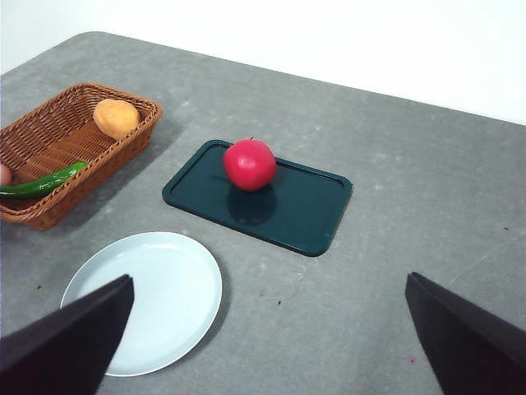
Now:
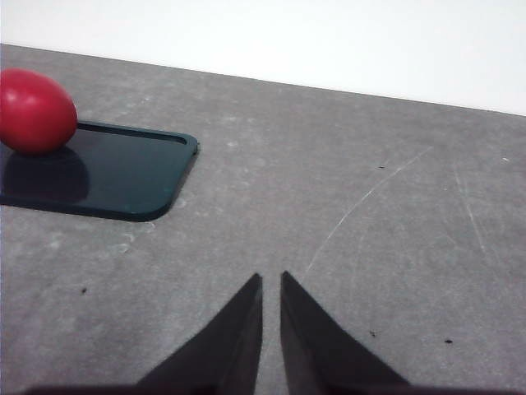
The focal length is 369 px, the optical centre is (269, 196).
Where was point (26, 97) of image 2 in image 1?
[250, 161]
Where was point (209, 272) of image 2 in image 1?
[349, 306]
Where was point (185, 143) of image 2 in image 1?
[342, 187]
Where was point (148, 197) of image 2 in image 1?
[315, 238]
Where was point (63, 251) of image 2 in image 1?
[268, 272]
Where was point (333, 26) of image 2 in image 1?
[499, 63]
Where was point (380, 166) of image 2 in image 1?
[505, 227]
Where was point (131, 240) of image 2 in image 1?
[304, 271]
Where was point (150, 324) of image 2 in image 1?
[313, 334]
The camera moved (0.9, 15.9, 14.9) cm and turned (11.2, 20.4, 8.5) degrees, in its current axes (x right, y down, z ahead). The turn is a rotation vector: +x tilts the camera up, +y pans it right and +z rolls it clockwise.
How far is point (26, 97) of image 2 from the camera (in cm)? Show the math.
Same point in image 1: (250, 161)
Lens distortion: small
With the camera's turn undone = (250, 161) rotated by (-11.2, -20.4, -8.5) degrees = (110, 248)
Disparity in y = 248 − 97 = 151 px
Pixels from centre = 248 − 196 = 52 px
Depth = (focal length × move down − pixels from centre × move ahead) ÷ disparity = (369 × 15.9 − 52 × 14.9) ÷ 151 = (5867.1 − 774.8) ÷ 151 = 5092.3 ÷ 151 = 33.7 cm
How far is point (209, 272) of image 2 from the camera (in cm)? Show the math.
Same point in image 1: (349, 306)
Lens distortion: small
With the camera's turn undone = (349, 306) rotated by (-11.2, -20.4, -8.5) degrees = (239, 383)
Disparity in y = 383 − 272 = 111 px
Pixels from centre = 383 − 196 = 187 px
Depth = (focal length × move down − pixels from centre × move ahead) ÷ disparity = (369 × 15.9 − 187 × 14.9) ÷ 111 = (5867.1 − 2786.3) ÷ 111 = 3080.8 ÷ 111 = 27.8 cm
